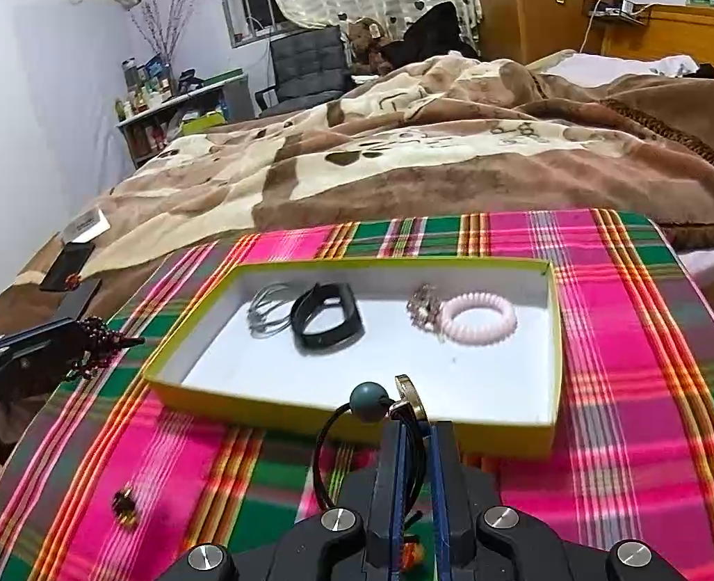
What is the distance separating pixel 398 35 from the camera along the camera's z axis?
2.314 meters

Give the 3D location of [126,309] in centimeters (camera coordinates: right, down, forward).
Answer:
(-27.3, 1.6, 45.3)

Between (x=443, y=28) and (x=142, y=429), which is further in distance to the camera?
(x=443, y=28)

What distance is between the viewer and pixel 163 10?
7.144ft

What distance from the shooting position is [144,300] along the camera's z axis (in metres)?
0.459

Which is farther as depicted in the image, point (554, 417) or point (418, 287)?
point (418, 287)

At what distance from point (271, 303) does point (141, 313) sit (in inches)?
6.73

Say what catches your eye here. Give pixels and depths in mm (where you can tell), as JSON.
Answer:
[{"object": "silver bracelet", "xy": [271, 309]}, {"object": "pink coil", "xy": [480, 320], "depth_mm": 305}, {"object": "plaid cloth", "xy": [626, 417], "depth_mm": 204}, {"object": "teal bead", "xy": [368, 401], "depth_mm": 128}, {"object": "silver chain", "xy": [427, 309]}, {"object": "black band", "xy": [327, 320]}]

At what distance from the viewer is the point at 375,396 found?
0.129m

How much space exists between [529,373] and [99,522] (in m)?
0.309

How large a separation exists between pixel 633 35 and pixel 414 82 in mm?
1047

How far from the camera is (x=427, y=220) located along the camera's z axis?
0.459 m

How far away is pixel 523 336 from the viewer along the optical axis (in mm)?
280

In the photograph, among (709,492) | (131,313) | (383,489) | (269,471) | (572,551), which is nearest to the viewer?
(572,551)

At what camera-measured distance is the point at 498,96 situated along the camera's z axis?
3.723ft

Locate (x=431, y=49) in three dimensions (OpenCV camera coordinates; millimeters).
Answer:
(381, -1401, 2164)

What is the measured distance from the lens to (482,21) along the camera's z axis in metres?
2.124

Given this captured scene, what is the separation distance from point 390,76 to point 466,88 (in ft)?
1.157
